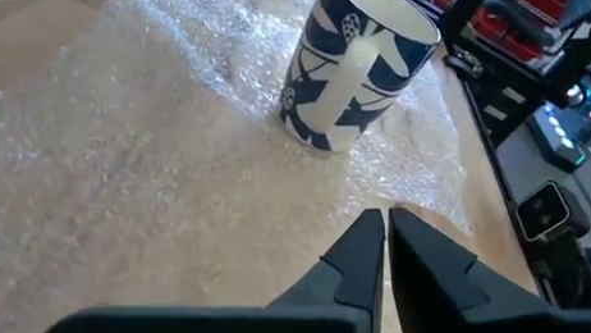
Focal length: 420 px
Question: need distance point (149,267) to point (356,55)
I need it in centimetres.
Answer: It's about 15 cm.

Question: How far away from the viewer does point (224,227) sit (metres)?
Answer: Close to 0.23 m.

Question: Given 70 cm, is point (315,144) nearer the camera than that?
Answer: yes

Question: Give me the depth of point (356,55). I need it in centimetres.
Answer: Looks like 22 cm.

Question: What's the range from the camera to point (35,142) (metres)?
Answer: Estimated at 0.21 m.

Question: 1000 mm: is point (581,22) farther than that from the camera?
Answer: yes

